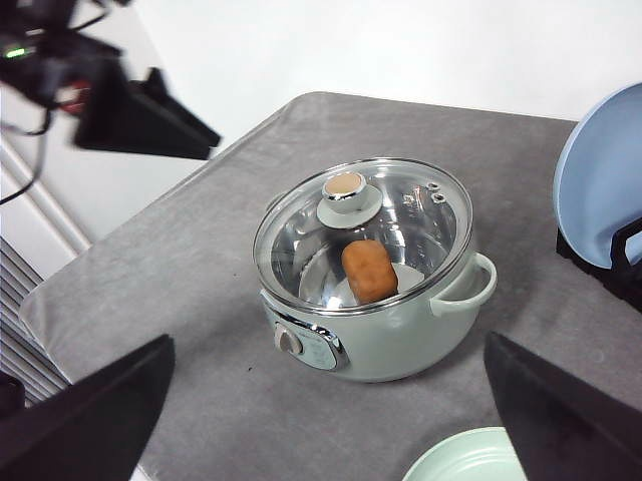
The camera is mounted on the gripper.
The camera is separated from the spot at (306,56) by 106.9 cm.
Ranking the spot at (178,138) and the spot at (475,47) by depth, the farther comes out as the spot at (475,47).
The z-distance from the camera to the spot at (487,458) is 40.4 cm.
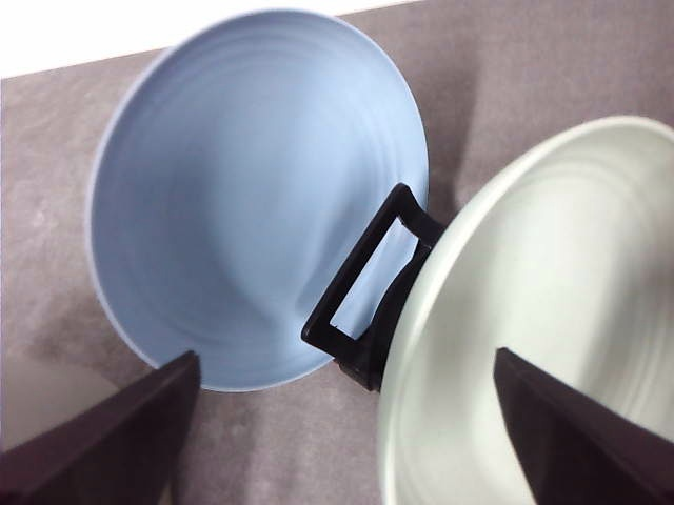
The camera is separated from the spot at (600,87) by 33.3 cm.
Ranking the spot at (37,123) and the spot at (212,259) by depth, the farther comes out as the spot at (37,123).
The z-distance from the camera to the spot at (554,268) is 19.9 cm.
